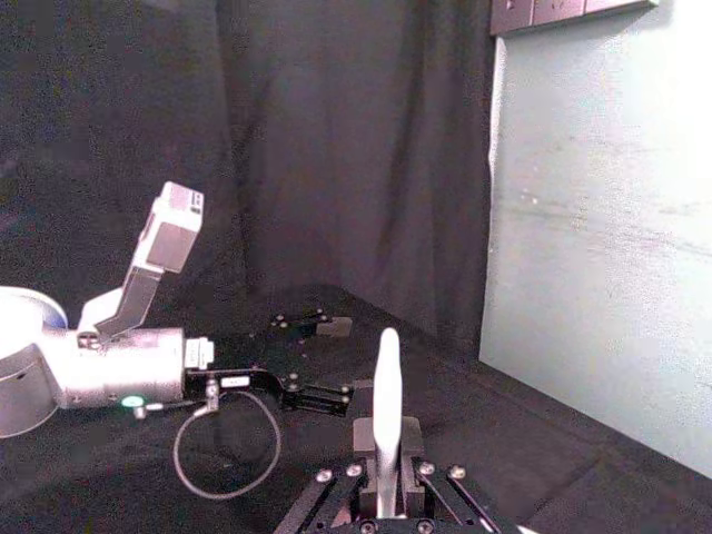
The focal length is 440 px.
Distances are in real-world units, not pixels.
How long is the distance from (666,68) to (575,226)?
0.266 meters

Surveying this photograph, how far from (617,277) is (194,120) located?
73.8 cm

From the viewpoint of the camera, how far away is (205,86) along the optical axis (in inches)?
26.88

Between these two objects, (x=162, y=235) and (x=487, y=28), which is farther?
(x=487, y=28)

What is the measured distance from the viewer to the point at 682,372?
0.671 m

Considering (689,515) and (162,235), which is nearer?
(162,235)

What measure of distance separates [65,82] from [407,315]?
736 mm

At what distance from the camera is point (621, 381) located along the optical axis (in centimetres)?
74.8

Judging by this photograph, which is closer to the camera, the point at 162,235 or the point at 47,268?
the point at 162,235

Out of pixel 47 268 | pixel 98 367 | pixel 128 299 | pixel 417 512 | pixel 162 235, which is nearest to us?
pixel 417 512

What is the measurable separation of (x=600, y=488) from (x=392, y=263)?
23.58 inches

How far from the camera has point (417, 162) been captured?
0.865 metres

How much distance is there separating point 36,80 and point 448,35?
660 mm

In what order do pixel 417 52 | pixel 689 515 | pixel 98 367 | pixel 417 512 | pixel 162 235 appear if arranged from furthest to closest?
pixel 417 52 → pixel 689 515 → pixel 98 367 → pixel 162 235 → pixel 417 512

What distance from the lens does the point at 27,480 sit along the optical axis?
0.383 m

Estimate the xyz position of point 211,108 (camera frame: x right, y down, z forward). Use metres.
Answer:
(-0.229, -0.255, 0.697)

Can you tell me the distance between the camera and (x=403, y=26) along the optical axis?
77.1 cm

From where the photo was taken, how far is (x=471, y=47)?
0.799 metres

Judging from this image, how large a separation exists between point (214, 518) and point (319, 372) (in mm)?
248

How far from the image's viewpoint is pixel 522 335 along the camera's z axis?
0.900m

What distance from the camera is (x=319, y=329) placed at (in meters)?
0.421

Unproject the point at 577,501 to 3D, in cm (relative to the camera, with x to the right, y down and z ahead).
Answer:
(19.2, 20.1, 37.4)

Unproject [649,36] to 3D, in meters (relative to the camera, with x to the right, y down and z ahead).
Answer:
(0.428, -0.338, 0.632)
